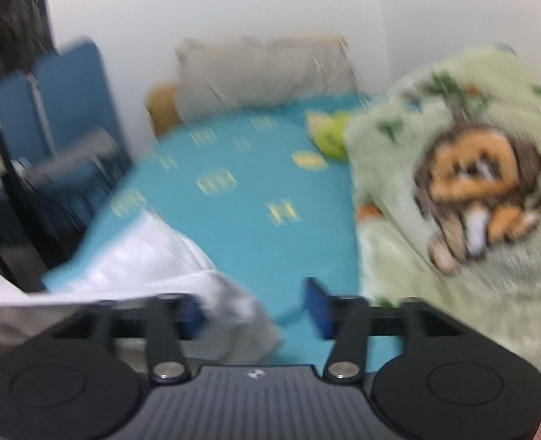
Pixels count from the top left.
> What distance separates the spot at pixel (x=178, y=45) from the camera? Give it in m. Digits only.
1.068
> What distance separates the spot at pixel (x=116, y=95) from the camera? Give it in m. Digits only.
1.141
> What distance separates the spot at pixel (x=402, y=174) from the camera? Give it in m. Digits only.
0.365
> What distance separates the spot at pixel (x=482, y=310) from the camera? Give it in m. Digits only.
0.212
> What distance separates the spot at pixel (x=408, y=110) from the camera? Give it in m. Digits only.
0.394
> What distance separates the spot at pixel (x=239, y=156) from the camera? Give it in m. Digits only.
0.708
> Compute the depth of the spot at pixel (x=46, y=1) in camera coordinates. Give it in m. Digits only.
0.813
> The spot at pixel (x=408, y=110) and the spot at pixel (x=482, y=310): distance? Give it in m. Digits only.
0.305
